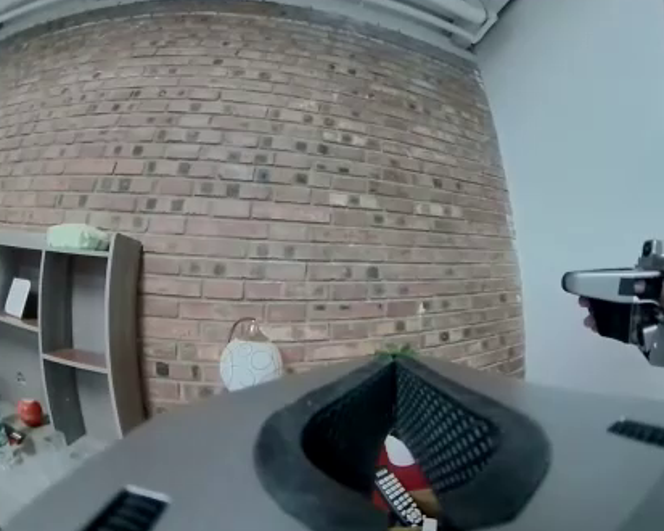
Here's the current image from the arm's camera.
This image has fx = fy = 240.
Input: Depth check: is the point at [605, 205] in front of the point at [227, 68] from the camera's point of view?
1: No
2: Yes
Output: 2
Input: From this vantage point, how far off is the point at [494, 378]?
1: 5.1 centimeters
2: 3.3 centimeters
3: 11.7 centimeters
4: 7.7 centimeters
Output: 4
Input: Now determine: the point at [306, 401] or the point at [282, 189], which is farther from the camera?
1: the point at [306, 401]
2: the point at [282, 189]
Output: 2
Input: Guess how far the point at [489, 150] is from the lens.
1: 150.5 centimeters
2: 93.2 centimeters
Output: 2
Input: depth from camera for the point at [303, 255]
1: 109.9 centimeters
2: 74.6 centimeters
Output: 2
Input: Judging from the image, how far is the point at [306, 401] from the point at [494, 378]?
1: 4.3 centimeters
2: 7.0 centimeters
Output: 2
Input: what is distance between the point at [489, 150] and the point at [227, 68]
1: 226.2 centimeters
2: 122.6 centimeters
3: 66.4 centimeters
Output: 2
